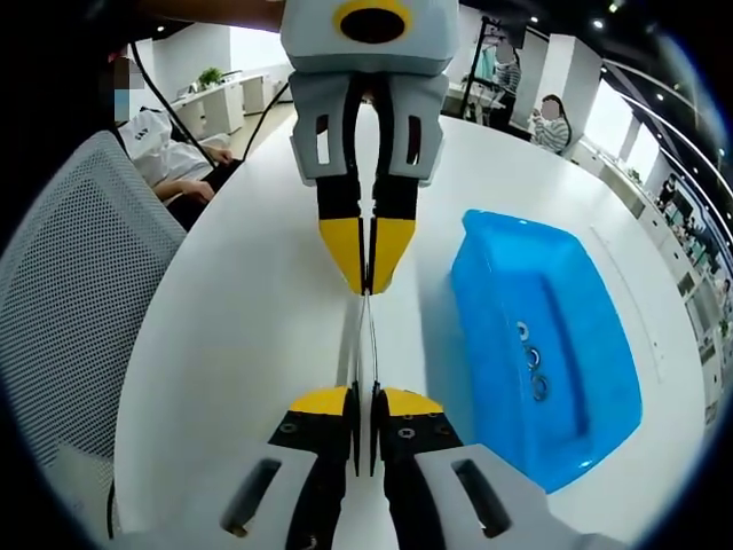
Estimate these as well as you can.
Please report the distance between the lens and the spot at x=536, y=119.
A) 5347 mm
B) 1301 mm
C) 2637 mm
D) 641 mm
B
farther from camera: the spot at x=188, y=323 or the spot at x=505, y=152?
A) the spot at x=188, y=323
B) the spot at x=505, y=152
B
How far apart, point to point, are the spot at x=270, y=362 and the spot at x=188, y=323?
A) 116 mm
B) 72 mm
B
